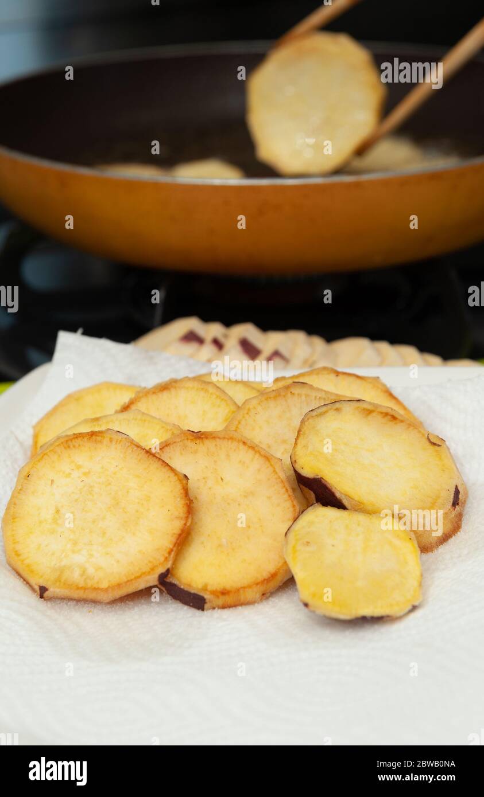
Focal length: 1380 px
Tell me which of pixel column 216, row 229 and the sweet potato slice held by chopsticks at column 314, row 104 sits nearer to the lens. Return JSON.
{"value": "pixel column 216, row 229"}
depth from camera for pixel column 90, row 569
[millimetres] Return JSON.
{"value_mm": 350}
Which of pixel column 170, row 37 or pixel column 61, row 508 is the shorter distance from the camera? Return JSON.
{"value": "pixel column 61, row 508"}
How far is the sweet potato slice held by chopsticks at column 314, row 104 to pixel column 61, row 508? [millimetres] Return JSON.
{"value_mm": 321}
